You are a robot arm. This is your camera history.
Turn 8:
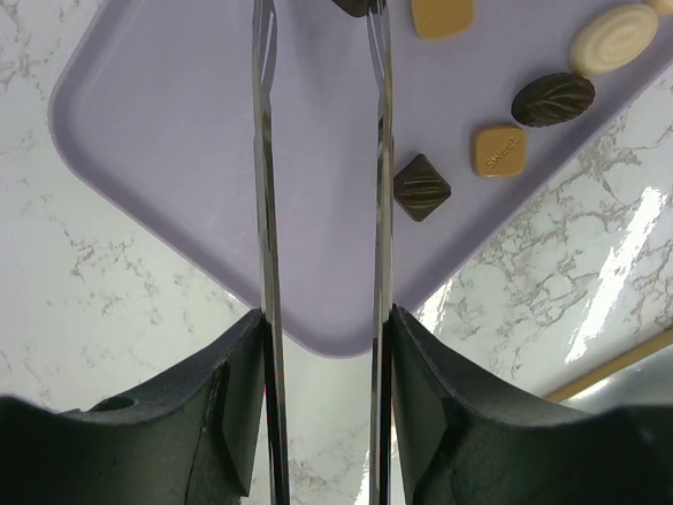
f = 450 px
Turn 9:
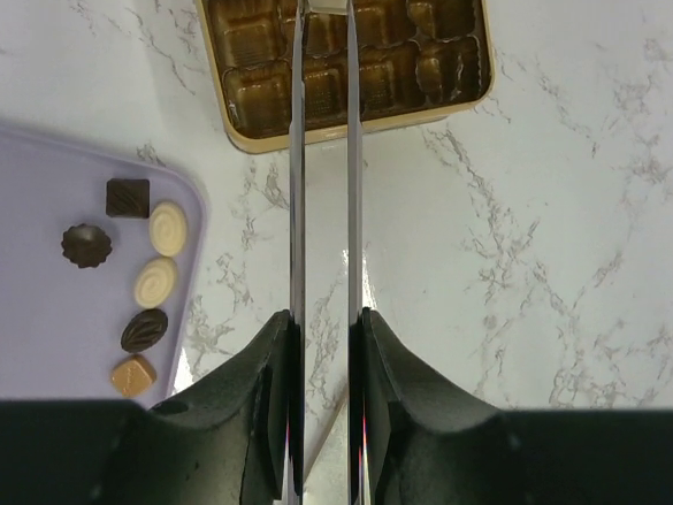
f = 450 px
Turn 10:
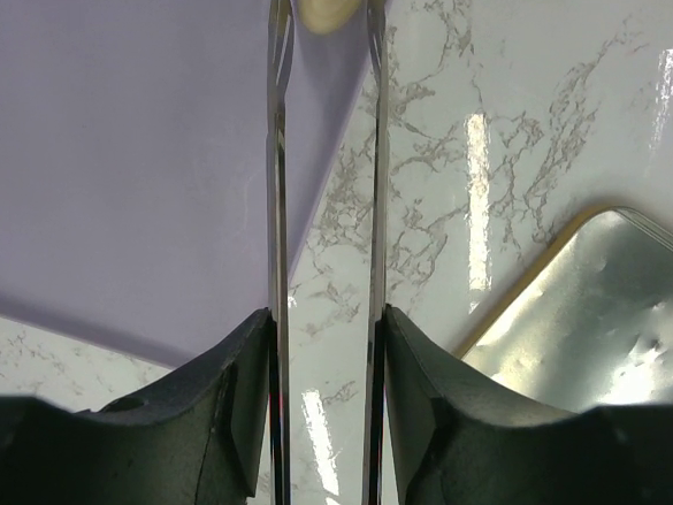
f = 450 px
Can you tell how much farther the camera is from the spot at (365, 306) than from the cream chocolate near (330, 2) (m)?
0.07 meters.
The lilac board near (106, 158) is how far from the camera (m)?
0.24 meters.
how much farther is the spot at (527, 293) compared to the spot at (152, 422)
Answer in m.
0.21 meters.
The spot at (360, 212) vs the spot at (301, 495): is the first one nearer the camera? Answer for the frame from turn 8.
Yes.
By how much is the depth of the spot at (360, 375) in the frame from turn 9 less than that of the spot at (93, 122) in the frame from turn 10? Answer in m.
0.10 meters.
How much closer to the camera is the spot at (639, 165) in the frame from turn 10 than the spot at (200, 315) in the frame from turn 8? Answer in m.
0.04 meters.
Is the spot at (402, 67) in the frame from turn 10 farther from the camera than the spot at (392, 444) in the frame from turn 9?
Yes.
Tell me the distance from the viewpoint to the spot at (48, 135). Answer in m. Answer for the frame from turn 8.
0.25 meters.
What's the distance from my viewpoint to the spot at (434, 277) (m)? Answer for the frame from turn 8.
0.26 meters.
